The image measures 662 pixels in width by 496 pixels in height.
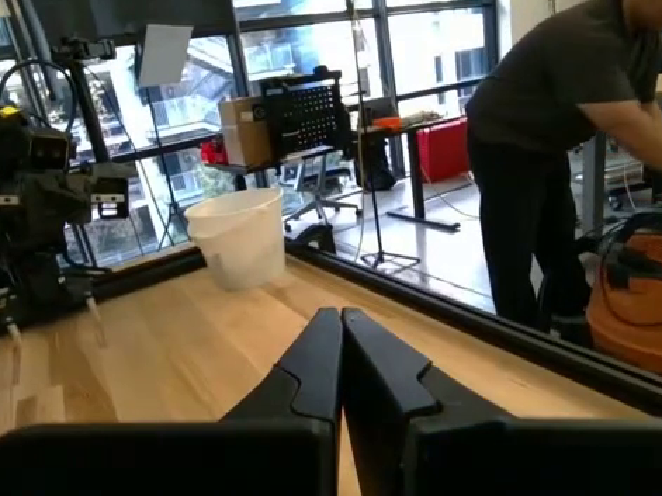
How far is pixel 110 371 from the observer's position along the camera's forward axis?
19.10 inches

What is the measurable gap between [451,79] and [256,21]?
2252 mm

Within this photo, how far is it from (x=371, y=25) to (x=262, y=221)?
14.531 feet

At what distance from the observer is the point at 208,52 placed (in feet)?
12.062

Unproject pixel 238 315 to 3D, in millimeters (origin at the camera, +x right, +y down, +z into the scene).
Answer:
(-118, 85, 572)

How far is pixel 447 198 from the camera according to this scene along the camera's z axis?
13.271ft

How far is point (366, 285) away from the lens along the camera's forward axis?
59.5 cm

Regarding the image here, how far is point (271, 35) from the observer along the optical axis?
4050 mm

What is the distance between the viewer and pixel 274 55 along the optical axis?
408.3cm

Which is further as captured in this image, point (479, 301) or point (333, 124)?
point (333, 124)

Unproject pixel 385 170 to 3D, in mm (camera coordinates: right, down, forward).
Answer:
(380, -546, 3261)

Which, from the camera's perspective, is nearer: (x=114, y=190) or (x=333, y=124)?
(x=114, y=190)

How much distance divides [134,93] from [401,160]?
2.323 m

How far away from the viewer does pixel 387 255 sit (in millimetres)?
3026

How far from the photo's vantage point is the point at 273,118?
93.76 inches

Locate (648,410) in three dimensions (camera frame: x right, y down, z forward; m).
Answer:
(0.219, 0.113, 0.328)

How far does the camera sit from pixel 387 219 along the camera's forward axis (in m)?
3.804

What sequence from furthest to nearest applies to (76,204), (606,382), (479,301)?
(479,301)
(76,204)
(606,382)

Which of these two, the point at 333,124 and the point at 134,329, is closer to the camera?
the point at 134,329

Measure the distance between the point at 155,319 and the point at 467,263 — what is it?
2390mm

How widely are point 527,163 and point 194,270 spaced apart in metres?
1.097

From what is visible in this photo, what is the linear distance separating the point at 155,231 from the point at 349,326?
3.828 metres

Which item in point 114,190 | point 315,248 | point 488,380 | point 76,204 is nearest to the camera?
point 488,380
